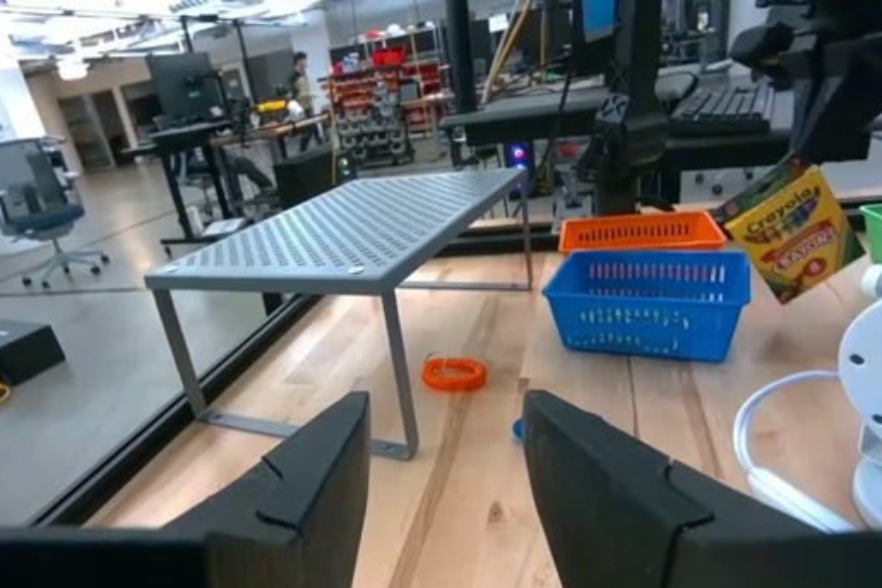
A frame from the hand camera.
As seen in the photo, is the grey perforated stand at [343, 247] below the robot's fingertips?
No
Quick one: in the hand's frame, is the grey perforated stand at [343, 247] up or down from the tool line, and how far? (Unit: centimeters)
3.9 centimeters down
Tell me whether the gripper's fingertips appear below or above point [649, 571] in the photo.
Above
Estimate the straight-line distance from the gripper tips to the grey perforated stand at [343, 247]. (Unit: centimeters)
About 31.2 centimeters
